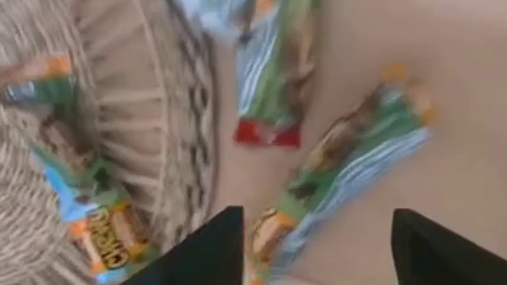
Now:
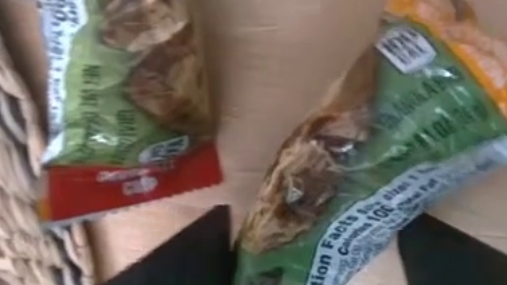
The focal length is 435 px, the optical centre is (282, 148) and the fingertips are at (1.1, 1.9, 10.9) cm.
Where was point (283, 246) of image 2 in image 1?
[322, 172]
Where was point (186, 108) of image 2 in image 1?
[296, 103]
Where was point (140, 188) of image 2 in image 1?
[265, 136]
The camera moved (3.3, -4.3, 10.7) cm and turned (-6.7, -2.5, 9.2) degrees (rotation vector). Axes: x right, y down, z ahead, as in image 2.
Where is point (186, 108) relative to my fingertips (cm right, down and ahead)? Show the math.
In image 1: (296, 103)
Lens distortion: small
With the camera's turn undone = (296, 103) rotated by (6.7, 2.5, -9.2) degrees = (304, 48)
Parallax in x = 304 - 186 = 118 px
Pixels from centre = 304 - 282 = 22 px
Depth = (focal length × move right - pixels from centre × move ahead) / parallax = (435 × 3.3 - 22 × 10.7) / 118 = (1435.5 - 235.4) / 118 = 1200.1 / 118 = 10.2 cm
Right of the camera = (x - centre x) × depth / focal length = (186 - 282) × 10.2 / 435 = -2.3 cm
Down from the camera = (y - centre y) × depth / focal length = (108 - 148) × 10.2 / 435 = -0.9 cm
From the fingertips = (right, down, depth) - fingertips = (-2.3, -0.9, 10.2) - (1.1, 1.9, 10.9) = (-3.4, -2.8, -0.7) cm
If I closed now, would that point be between the fingertips? no
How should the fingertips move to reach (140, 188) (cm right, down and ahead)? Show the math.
In image 1: (265, 136)
Lens distortion: small
With the camera's turn undone = (265, 136) rotated by (6.7, 2.5, -9.2) degrees = (278, 86)
Parallax in x = 278 - 140 = 138 px
Pixels from centre = 278 - 282 = -4 px
Depth = (focal length × move right - pixels from centre × move ahead) / parallax = (435 × 3.3 - (-4) × 10.7) / 138 = (1435.5 - (-42.8)) / 138 = 1478.3 / 138 = 10.7 cm
Right of the camera = (x - centre x) × depth / focal length = (140 - 282) × 10.7 / 435 = -3.5 cm
Down from the camera = (y - centre y) × depth / focal length = (188 - 148) × 10.7 / 435 = 1.0 cm
From the fingertips = (right, down, depth) - fingertips = (-3.5, 1.0, 10.7) - (1.1, 1.9, 10.9) = (-4.6, -0.9, -0.2) cm
If I closed now, would that point be between the fingertips? maybe
